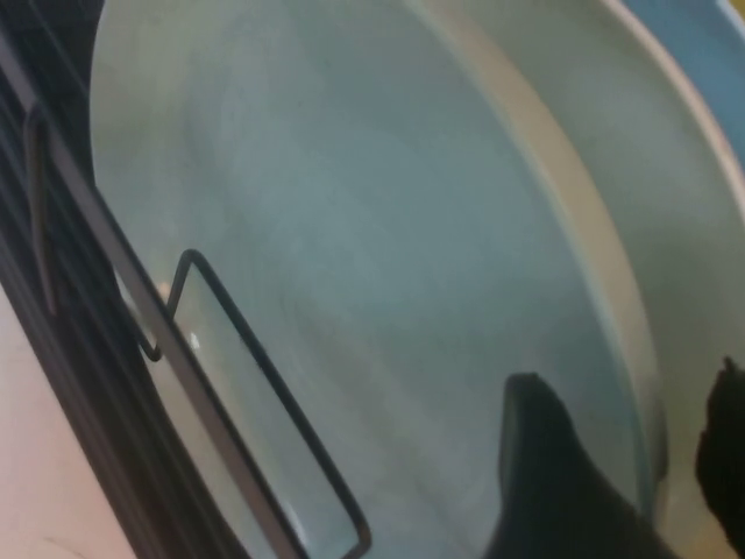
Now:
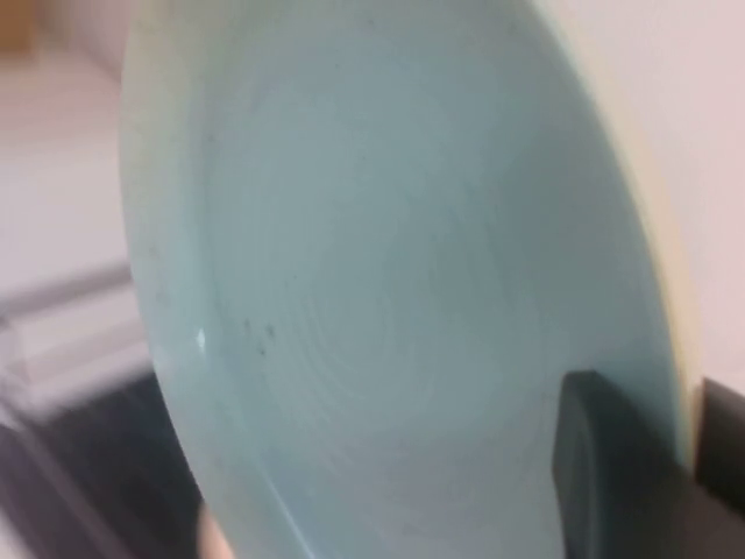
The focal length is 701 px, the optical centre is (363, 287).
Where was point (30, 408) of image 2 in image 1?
out of view
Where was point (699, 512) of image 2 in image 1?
on the gripper
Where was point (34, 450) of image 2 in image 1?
out of view
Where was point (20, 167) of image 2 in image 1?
out of view
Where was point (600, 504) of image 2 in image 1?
on the gripper
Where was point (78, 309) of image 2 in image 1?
out of view
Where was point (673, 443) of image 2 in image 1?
on the gripper
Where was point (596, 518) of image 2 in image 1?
on the gripper
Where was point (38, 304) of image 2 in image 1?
out of view
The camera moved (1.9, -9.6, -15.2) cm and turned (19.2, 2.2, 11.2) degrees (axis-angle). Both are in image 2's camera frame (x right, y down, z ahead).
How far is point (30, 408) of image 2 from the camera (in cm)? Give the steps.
Same point in image 1: out of view, so can't triangulate
Estimated depth ≈ 51.8 cm
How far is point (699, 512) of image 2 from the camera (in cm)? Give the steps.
Same point in image 1: it moves with the camera, so can't triangulate
Estimated depth ≈ 6.6 cm
